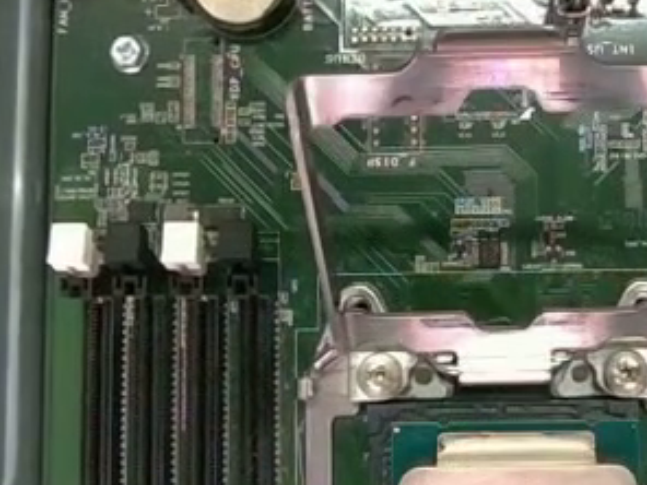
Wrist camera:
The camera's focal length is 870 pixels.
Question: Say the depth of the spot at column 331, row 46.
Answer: 17.5 cm

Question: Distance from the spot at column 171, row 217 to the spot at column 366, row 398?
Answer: 5.3 cm

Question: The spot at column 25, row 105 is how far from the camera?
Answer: 18.0 cm

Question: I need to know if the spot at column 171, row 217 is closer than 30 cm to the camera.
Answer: yes

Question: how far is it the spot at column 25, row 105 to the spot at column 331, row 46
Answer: 6.1 cm

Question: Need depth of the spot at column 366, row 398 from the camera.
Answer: 16.6 cm

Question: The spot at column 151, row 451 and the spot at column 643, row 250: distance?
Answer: 10.3 cm

